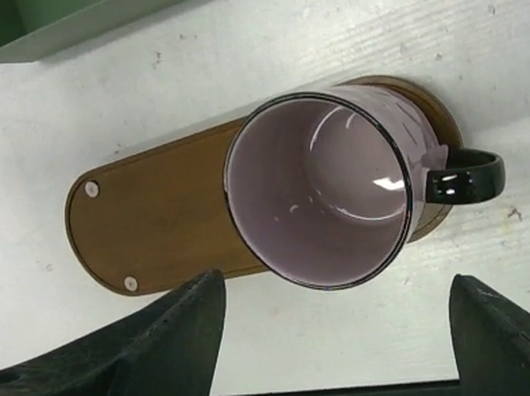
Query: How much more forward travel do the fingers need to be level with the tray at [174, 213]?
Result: around 15.8 centimeters
